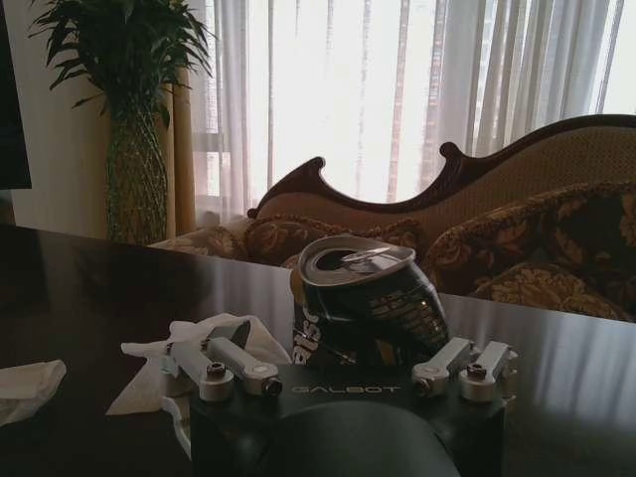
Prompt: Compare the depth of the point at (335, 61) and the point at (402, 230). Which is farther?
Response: point at (335, 61)

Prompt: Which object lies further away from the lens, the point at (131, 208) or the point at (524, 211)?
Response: point at (131, 208)

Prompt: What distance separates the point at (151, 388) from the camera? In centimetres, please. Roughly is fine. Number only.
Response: 23

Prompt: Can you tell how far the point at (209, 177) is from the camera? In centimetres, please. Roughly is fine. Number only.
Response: 267

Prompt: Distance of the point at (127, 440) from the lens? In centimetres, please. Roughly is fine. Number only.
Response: 19

